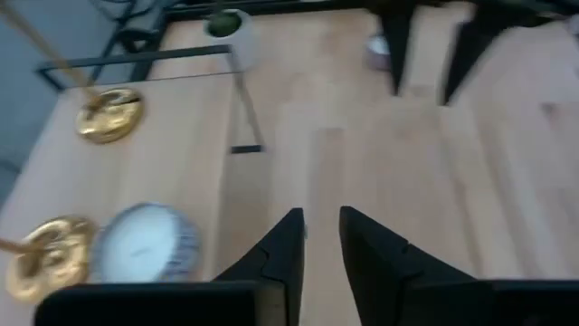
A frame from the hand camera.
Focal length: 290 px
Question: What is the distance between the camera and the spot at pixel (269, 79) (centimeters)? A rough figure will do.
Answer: 49 cm

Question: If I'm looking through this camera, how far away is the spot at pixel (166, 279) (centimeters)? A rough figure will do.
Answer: 18 cm

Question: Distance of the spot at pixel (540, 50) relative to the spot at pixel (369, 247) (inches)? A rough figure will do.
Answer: 22 in

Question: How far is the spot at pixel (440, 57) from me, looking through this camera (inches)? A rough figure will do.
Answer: 19 in

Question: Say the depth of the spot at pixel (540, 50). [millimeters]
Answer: 456 mm

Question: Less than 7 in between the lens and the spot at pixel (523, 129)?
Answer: No

